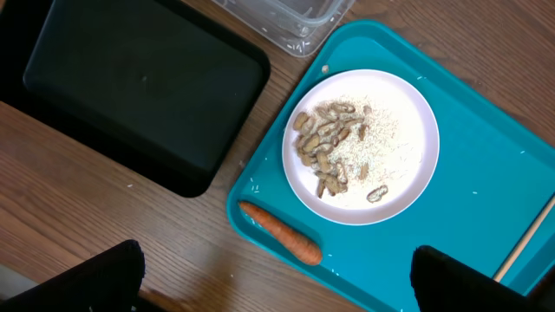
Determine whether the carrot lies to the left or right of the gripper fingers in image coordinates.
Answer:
right
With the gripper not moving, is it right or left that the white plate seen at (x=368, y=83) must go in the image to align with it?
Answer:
left
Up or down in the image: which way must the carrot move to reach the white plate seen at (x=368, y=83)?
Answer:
up
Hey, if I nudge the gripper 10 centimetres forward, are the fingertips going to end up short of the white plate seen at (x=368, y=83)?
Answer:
yes
